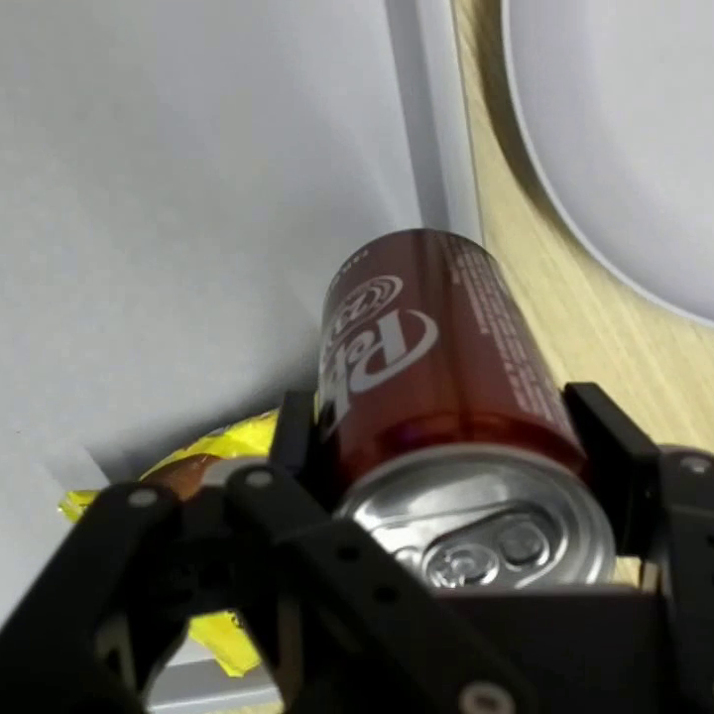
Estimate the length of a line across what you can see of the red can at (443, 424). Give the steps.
Real size ≈ 4.9 cm
Endpoints: (331, 464), (555, 385)
Size in pixels = √((555 - 331)² + (464 - 385)²) = 238 px
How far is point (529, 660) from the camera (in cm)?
8.2
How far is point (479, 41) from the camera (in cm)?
24.8
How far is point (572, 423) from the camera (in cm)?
14.7
